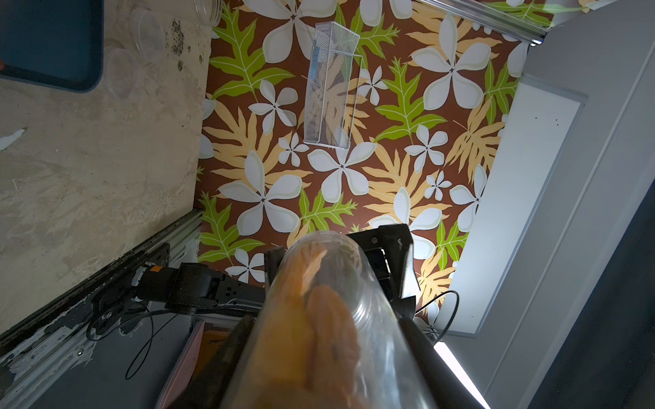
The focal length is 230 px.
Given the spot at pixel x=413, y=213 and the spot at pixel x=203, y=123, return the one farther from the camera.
The spot at pixel x=413, y=213 is farther.
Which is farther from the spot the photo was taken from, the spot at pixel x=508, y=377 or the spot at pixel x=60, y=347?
The spot at pixel x=508, y=377.
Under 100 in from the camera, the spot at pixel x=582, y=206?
yes
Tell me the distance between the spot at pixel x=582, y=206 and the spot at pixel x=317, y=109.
Close to 70.6 in.
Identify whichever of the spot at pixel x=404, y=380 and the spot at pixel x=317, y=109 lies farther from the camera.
It's the spot at pixel x=317, y=109.
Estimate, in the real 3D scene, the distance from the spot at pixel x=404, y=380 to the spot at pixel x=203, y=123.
I'd say 30.7 in.
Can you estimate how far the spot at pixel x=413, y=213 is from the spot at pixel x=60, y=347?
About 33.3 in.
